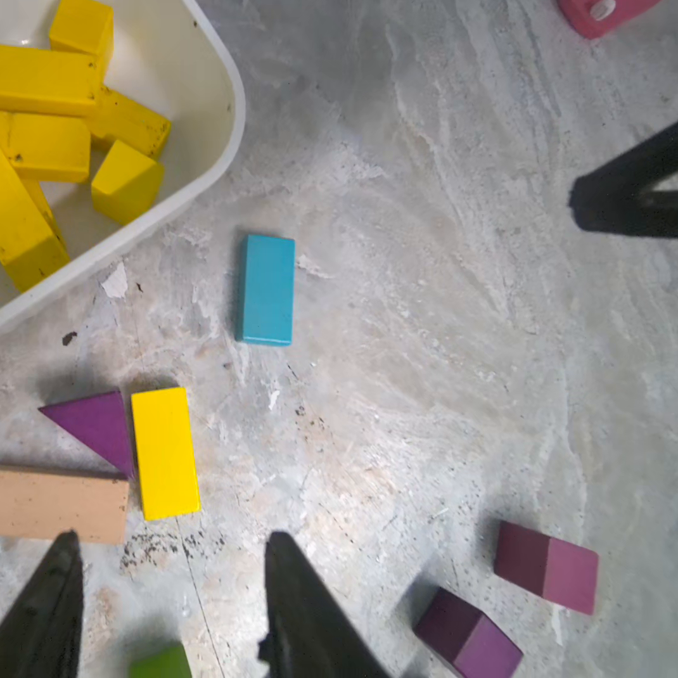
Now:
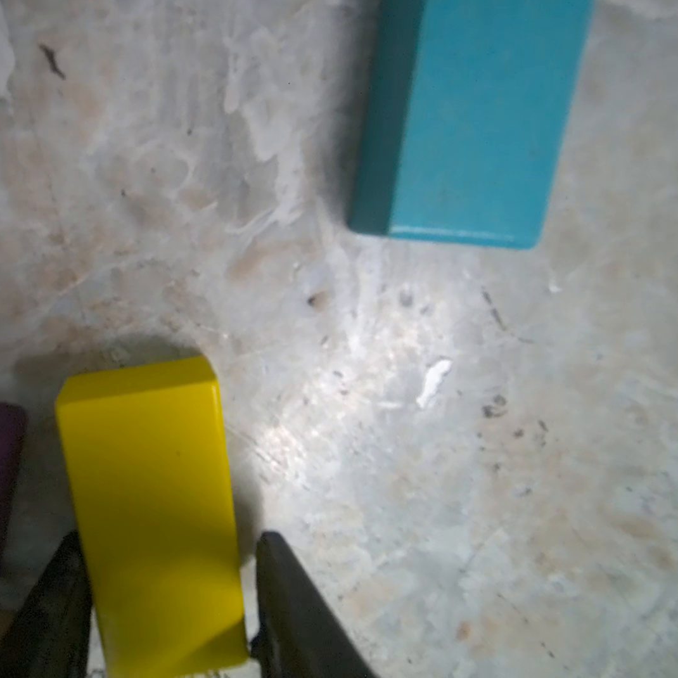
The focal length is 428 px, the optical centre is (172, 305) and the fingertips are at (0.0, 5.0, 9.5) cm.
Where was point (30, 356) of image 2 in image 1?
[124, 382]
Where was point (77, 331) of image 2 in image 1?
[141, 374]
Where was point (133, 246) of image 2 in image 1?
[162, 344]
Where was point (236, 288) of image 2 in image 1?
[197, 360]
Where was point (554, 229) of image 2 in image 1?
[306, 342]
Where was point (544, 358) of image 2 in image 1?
[316, 391]
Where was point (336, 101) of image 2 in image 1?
[228, 300]
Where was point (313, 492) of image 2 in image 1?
[232, 445]
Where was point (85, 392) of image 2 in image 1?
[142, 397]
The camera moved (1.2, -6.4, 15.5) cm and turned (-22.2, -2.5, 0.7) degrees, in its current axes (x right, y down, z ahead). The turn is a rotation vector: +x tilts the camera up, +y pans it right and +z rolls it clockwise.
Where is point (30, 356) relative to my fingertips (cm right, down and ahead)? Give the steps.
Match in image 1: (124, 382)
Lens distortion: small
With the camera's turn undone = (124, 382) rotated by (22.2, 2.5, -0.7) degrees = (143, 214)
Shift in y = 214 - 356 = -142 px
Pixels from centre = 214 - 305 = -91 px
Depth = (focal length * move down - pixels from centre * move ahead) / shift = (428 * (-6.4) - (-91) * 15.5) / (-142) = (-2739.2 - (-1410.5)) / (-142) = -1328.7 / (-142) = 9.4 cm
Right of the camera = (x - centre x) * depth / focal length = (30 - 172) * 9.4 / 428 = -3.1 cm
Down from the camera = (y - centre y) * depth / focal length = (356 - 305) * 9.4 / 428 = 1.1 cm
Offset = (right, down, depth) - fingertips = (-3.1, 1.1, 9.4) - (0.0, 5.0, 9.5) = (-3.1, -3.9, -0.1) cm
Would closing now pinch that exact spot? no
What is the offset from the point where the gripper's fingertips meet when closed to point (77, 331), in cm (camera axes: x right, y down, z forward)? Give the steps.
Match in image 1: (141, 374)
Lens distortion: small, but non-square pixels can throw off triangulation
Depth ~ 8.9 cm
Right of the camera = (x - centre x) * depth / focal length = (77 - 172) * 8.9 / 428 = -2.0 cm
Down from the camera = (y - centre y) * depth / focal length = (331 - 305) * 8.9 / 428 = 0.5 cm
Offset = (right, down, depth) - fingertips = (-2.0, 0.5, 8.9) - (0.0, 5.0, 9.5) = (-2.0, -4.5, -0.6) cm
Would closing now pinch that exact spot? no
